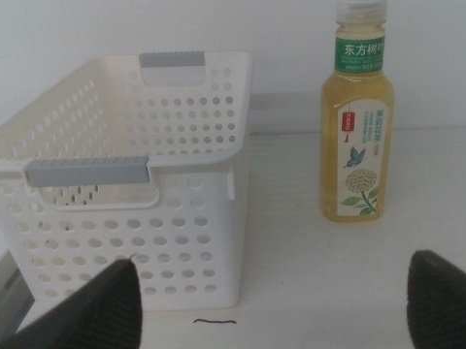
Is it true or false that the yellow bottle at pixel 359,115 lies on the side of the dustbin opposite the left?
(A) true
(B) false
(A) true

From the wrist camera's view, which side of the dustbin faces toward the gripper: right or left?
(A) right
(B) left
(A) right

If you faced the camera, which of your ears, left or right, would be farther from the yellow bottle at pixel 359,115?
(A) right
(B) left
(A) right

